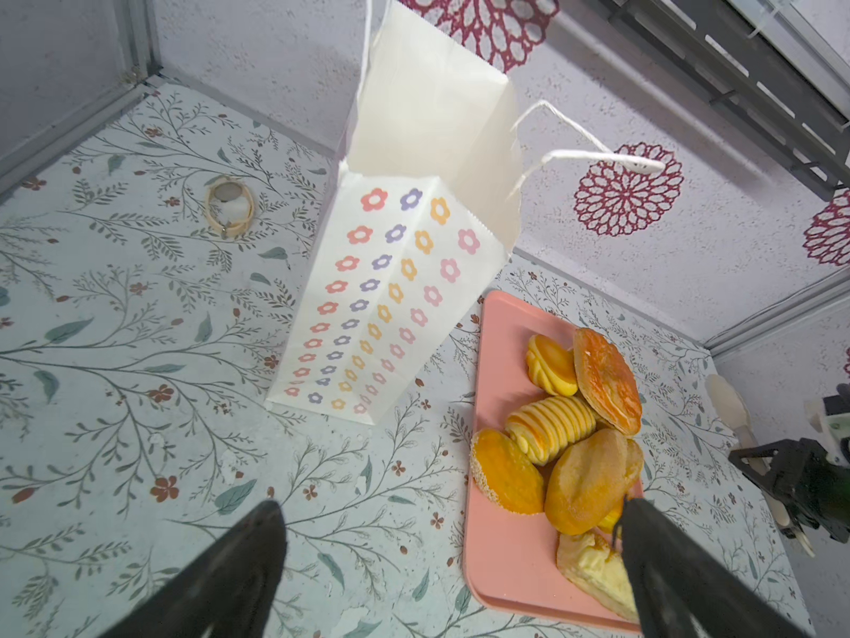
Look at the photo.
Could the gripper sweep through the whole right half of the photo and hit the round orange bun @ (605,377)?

yes

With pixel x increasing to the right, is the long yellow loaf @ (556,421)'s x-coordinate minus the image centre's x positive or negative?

positive

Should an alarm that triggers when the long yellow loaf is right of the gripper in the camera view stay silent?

no

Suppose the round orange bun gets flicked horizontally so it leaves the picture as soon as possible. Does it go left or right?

right

